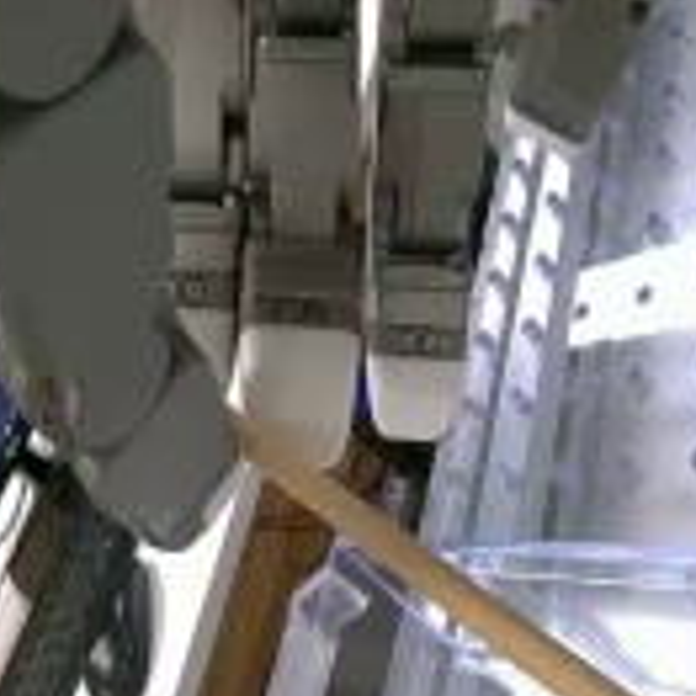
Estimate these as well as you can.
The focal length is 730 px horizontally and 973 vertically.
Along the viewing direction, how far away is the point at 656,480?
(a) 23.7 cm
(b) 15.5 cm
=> (a)
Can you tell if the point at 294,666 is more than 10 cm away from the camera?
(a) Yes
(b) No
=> (a)
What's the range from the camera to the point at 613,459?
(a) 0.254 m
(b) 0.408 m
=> (a)
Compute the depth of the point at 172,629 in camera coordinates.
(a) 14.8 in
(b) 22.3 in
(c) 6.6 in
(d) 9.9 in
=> (b)
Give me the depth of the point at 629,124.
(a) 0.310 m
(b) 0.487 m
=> (a)
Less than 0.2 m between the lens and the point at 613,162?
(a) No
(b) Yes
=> (a)
